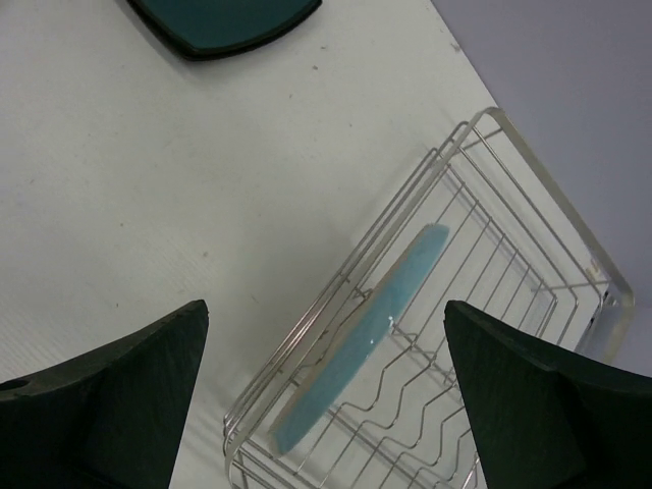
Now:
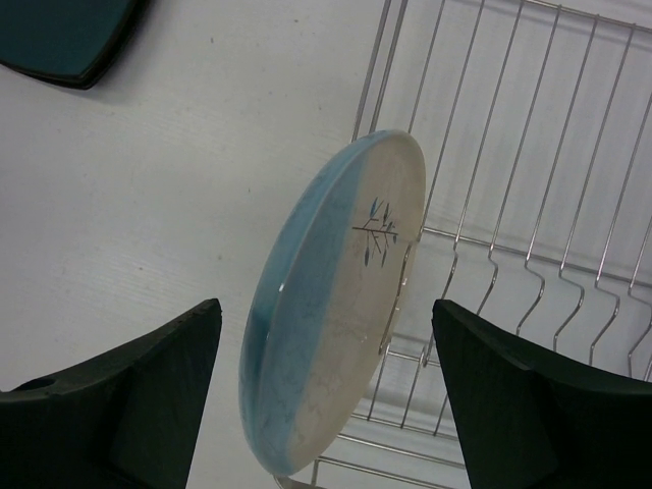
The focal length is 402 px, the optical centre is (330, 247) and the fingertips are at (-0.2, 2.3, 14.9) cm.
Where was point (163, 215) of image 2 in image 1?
[176, 191]
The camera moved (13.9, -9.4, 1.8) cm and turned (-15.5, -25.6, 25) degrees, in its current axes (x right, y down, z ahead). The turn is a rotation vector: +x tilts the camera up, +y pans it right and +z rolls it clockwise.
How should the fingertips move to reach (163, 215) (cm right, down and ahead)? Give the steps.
Same point in image 1: (176, 191)
Lens distortion: small
Without the rotation = (176, 191) rotated by (15.5, 25.6, -25) degrees = (322, 117)
Disparity in x = 322 - 163 = 159 px
Pixels from centre = 322 - 330 = -8 px
Depth = (focal length * move right - pixels from centre * move ahead) / disparity = (402 * 13.9 - (-8) * 1.8) / 159 = (5587.8 - (-14.4)) / 159 = 5602.2 / 159 = 35.2 cm
Right of the camera: about -14.8 cm
Down from the camera: about -2.8 cm
From the fingertips = (right, down, depth) - fingertips = (-14.8, -2.8, 35.2) - (-0.2, 2.3, 14.9) = (-14.6, -5.1, 20.3) cm
Between the fingers? no
